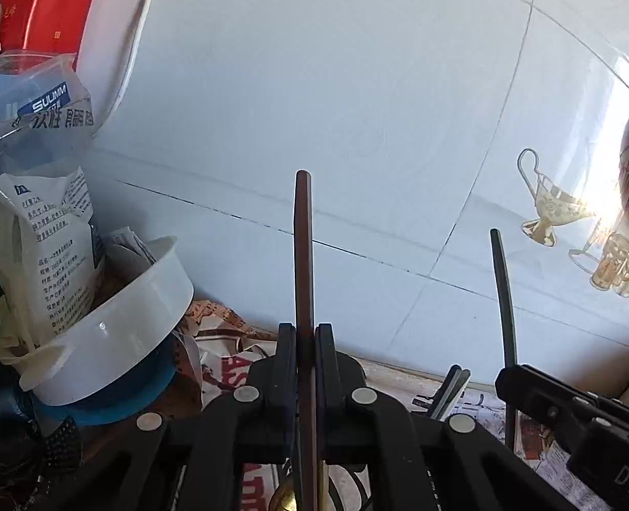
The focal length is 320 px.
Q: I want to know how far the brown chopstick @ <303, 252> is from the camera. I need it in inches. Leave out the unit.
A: 5.2
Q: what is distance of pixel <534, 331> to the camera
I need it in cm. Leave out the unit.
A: 31.5
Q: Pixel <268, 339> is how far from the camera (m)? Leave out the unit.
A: 0.315
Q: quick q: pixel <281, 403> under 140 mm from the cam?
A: yes
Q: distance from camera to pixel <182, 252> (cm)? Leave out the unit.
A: 31.4
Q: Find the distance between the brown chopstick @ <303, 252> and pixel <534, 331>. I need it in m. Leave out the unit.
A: 0.348
